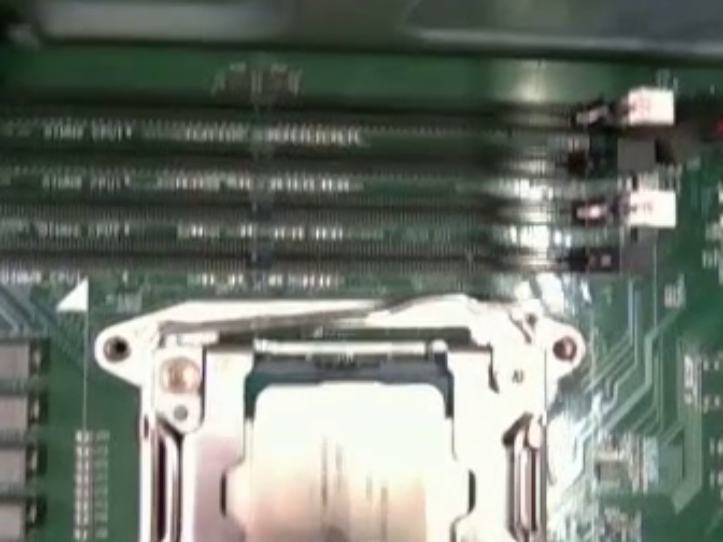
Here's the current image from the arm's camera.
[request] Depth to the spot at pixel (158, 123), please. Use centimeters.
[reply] 17.4
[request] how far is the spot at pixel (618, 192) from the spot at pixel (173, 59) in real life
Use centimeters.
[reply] 9.6
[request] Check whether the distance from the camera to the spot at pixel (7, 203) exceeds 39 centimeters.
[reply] No.
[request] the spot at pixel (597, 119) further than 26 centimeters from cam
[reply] No.
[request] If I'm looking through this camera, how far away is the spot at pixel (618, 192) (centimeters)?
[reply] 17.7
